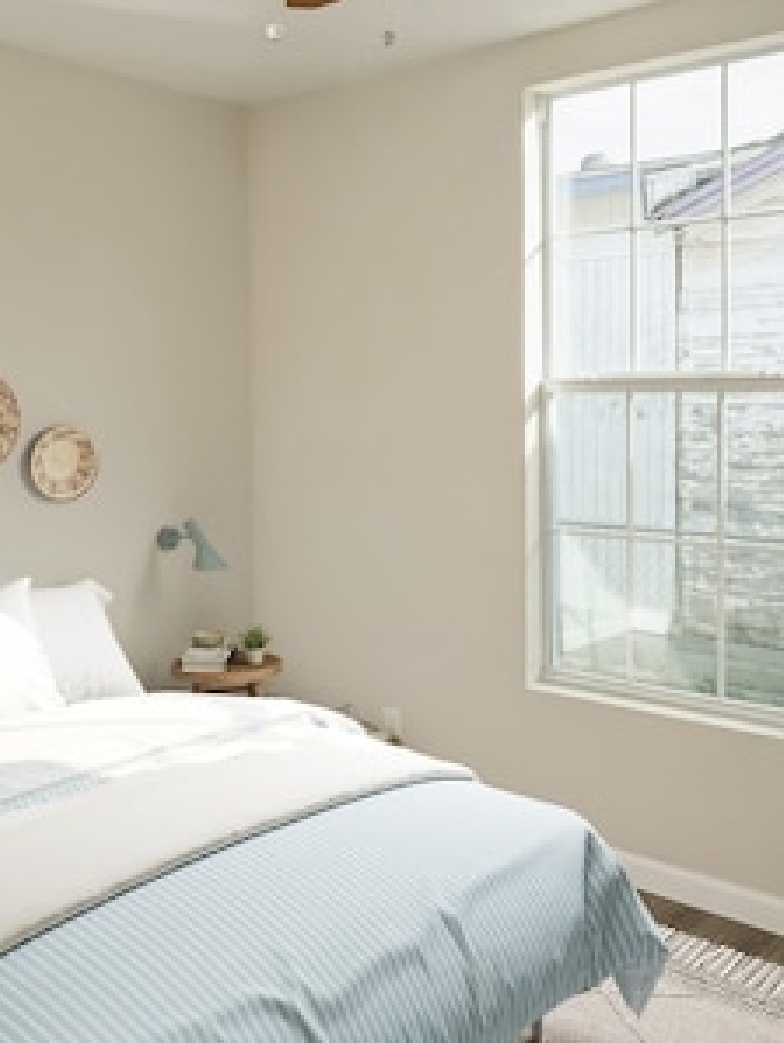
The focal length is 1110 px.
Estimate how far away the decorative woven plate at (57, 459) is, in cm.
368.4
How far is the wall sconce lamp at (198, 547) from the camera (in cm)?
389.4
